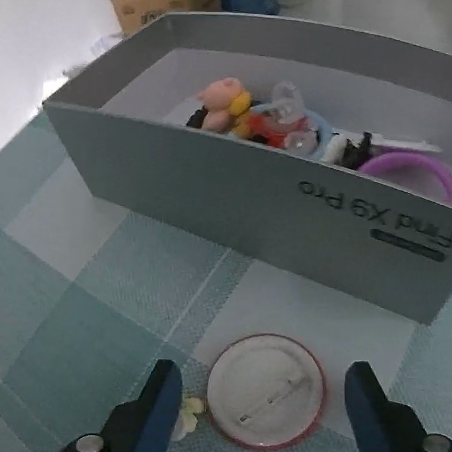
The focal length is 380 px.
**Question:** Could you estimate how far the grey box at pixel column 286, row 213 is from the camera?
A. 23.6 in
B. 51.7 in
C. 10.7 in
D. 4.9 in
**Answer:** D

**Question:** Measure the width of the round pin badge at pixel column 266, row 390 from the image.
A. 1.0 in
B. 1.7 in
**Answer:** B

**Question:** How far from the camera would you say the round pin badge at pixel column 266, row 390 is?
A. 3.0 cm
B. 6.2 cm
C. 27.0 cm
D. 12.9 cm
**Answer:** D

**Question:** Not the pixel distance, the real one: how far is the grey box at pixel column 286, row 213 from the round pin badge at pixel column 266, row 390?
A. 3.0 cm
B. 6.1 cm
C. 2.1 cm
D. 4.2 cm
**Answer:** B

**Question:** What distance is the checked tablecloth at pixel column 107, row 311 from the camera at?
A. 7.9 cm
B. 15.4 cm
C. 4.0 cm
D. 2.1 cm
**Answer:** B

